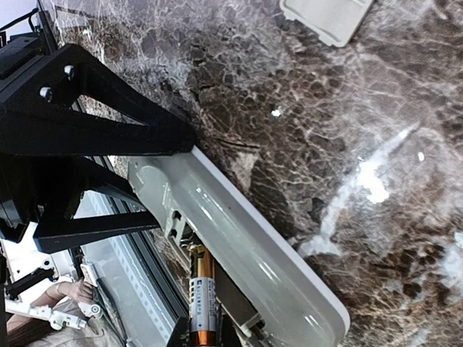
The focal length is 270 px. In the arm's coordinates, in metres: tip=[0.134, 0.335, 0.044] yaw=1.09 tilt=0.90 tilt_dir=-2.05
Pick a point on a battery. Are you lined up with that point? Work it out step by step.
Battery: at (203, 309)
Going straight down, the gripper lands at: (226, 311)
Offset right in the image ≈ -0.002 m
Offset up in the image ≈ 0.009 m
Image right, in the arm's axes = (cos(yaw), sin(yaw)) = (cos(1.09), sin(1.09)) = (0.462, 0.887)
Image up, in the arm's axes = (-sin(yaw), cos(yaw)) = (-0.887, 0.462)
Move = offset right × image right + offset up × image up = -0.002 × (0.462, 0.887) + 0.009 × (-0.887, 0.462) = (-0.009, 0.002) m
New position = tip + move = (0.134, 0.335) + (-0.009, 0.002) = (0.125, 0.337) m
Distance to move = √((-0.009)² + 0.002²) = 0.009 m
Lined up (within 0.02 m)? 0.009 < 0.02, so yes
